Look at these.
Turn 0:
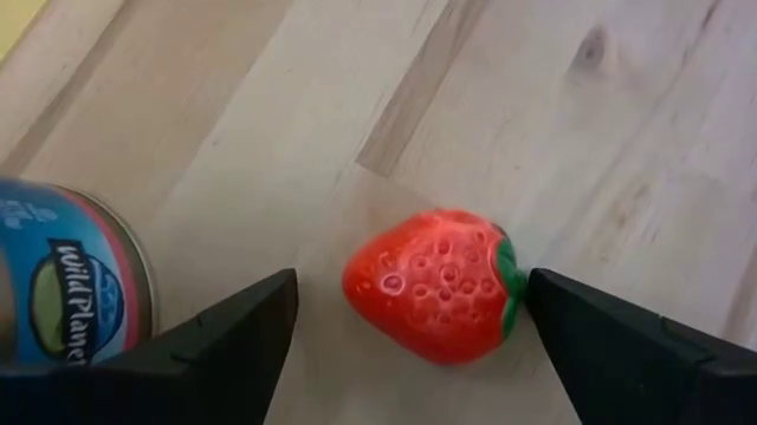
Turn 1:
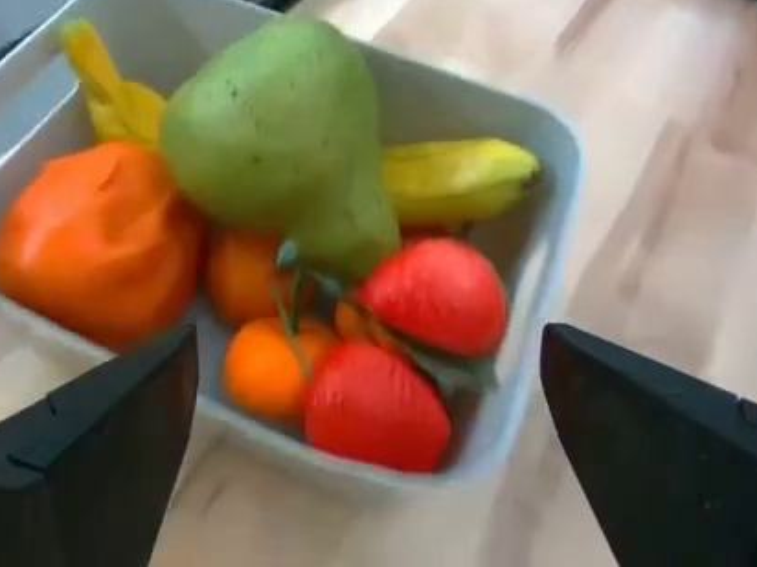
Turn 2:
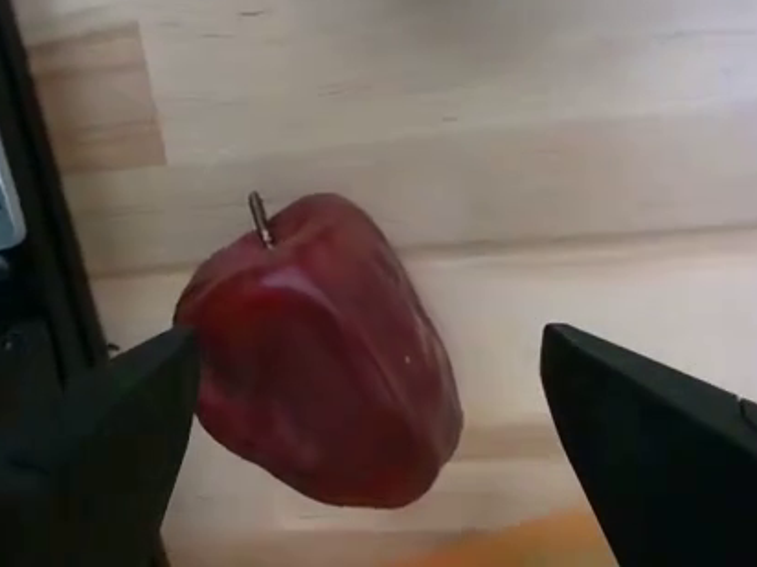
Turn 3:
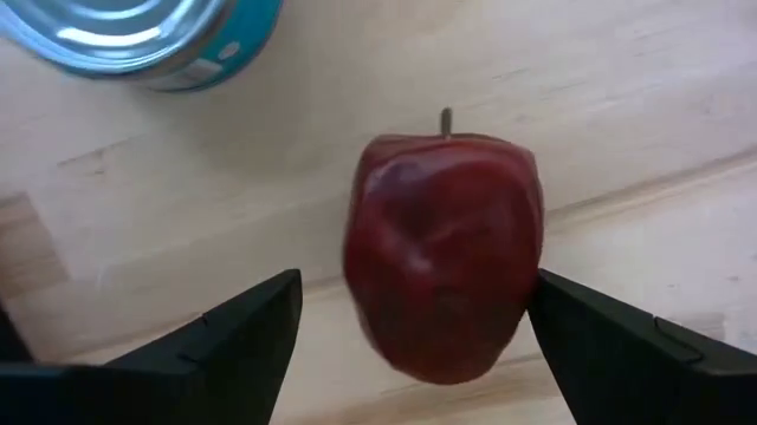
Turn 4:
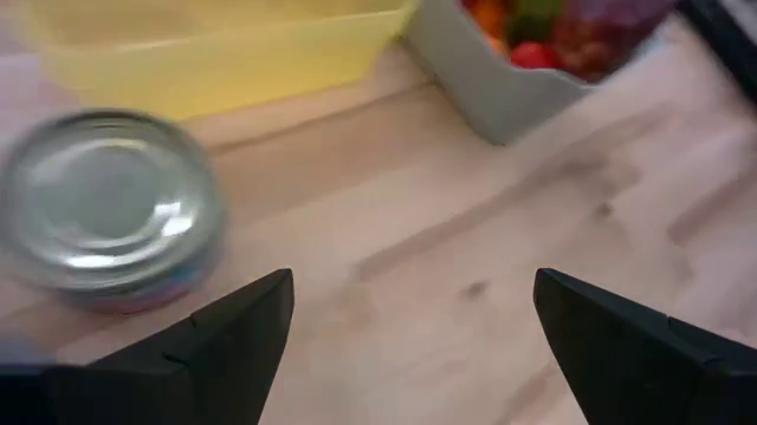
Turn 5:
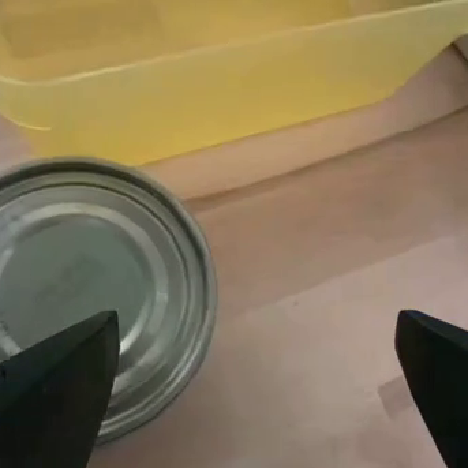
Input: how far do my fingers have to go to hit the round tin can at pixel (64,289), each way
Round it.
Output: 2 inches to the left, 0 inches up and 0 inches forward.
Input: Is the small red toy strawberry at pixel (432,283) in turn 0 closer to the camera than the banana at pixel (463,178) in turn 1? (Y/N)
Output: Y.
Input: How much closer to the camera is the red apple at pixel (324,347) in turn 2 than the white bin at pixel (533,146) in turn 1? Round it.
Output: 3 inches.
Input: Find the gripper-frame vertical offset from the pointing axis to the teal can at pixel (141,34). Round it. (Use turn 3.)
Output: 3 inches up.
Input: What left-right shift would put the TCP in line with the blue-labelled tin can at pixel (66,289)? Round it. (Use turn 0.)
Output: 3 inches to the left.
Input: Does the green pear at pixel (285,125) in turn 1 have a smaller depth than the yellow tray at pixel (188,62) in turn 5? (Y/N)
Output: N.
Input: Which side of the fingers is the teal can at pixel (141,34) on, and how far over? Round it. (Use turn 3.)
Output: 3 inches to the left.
